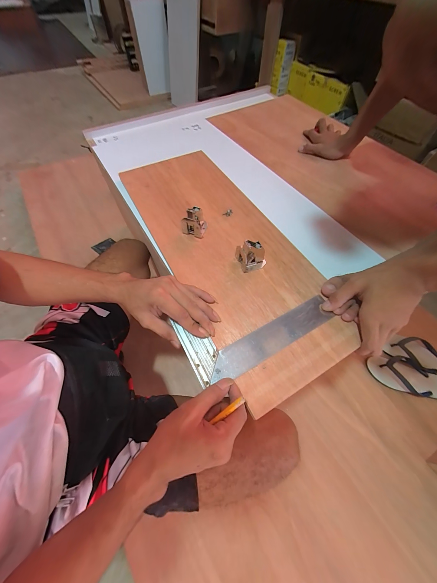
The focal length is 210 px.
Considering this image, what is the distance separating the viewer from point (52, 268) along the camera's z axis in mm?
344

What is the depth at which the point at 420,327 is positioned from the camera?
2.513 feet

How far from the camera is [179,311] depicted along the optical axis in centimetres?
30.1

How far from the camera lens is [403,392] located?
2.155ft

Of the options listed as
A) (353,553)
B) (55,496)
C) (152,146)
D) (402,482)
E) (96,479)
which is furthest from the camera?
(152,146)

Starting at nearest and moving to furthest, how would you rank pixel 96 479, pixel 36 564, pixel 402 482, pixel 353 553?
1. pixel 36 564
2. pixel 96 479
3. pixel 353 553
4. pixel 402 482

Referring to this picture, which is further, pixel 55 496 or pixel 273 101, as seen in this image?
pixel 273 101

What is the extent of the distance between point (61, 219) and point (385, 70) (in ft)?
4.147

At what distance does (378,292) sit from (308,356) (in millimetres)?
140

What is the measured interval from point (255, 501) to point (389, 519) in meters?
0.328

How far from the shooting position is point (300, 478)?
21.94 inches

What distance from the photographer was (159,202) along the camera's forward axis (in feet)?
1.572

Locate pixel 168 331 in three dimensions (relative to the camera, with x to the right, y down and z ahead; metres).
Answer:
(-0.076, 0.060, 0.314)

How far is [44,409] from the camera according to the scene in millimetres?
275

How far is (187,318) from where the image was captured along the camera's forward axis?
30.4 cm

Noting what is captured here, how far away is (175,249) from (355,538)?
0.792 meters

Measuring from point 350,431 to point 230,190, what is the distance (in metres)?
0.753

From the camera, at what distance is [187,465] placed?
22.4cm

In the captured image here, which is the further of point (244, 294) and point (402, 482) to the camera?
point (402, 482)

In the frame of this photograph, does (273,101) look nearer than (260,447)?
No

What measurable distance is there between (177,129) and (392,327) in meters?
0.833

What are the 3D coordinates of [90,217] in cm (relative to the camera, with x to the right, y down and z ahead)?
(-63.2, -36.5, 102.2)

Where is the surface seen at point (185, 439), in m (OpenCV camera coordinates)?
(-0.037, 0.163, 0.227)
